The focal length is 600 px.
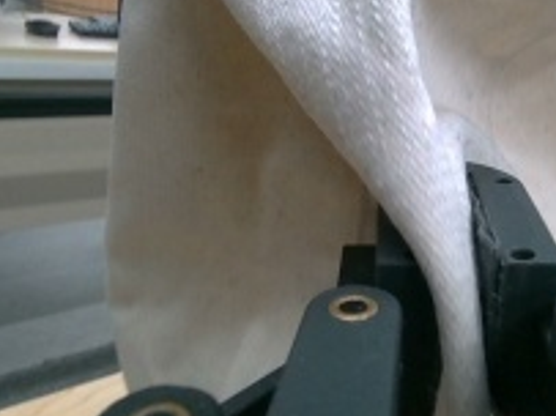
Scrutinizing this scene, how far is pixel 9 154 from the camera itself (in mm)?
1360

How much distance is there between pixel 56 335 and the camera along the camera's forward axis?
1586 mm

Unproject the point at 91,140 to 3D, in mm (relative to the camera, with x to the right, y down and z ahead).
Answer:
(-411, -154, 1432)

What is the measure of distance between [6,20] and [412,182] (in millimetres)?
1713

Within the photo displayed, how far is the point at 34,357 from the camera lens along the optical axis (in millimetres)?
1503

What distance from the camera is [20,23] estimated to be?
1.583m

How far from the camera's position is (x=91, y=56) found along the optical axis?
1343 mm

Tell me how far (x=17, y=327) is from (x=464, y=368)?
5.524 ft

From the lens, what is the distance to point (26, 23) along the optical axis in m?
1.490

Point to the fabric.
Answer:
(447, 69)

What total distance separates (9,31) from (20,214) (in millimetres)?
422

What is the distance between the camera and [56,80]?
1.255 m

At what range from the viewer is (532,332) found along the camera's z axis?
7.8cm

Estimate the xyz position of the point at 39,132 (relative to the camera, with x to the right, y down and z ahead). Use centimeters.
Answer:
(-49.8, -16.3, 136.9)
